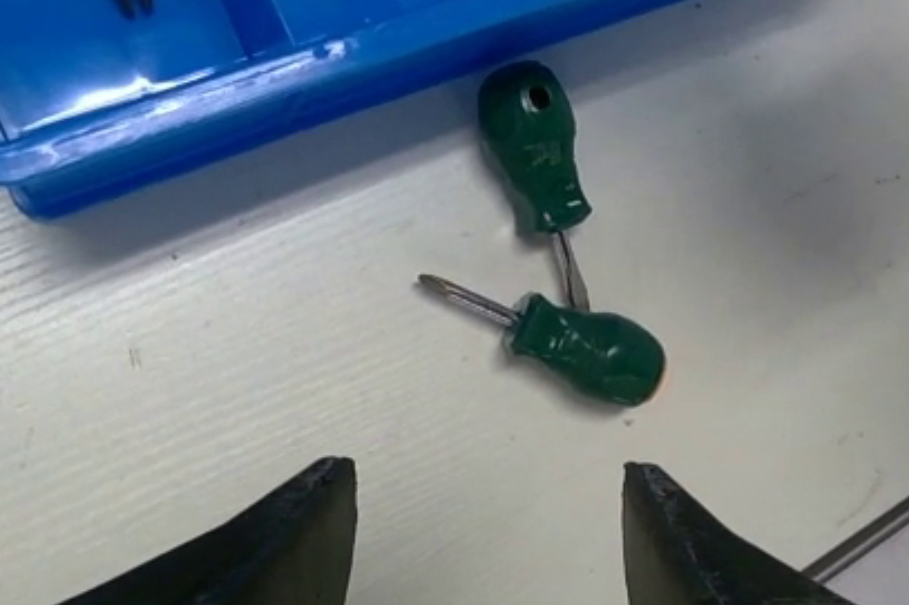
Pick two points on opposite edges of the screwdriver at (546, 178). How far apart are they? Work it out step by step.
Physical size: about 9.3 cm
Edges: (509, 68), (589, 307)
Size in pixels = sqrt((589 - 509)^2 + (307 - 68)^2) = 252 px
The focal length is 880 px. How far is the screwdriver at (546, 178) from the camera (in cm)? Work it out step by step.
Depth = focal length * physical size / size in pixels = 880 * 9.3 / 252 = 32.5 cm
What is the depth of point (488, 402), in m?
0.335
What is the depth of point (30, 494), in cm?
27.5
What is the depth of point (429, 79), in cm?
31.2
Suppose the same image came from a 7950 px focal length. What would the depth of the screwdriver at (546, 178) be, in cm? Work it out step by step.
Depth = focal length * physical size / size in pixels = 7950 * 9.3 / 252 = 293.4 cm
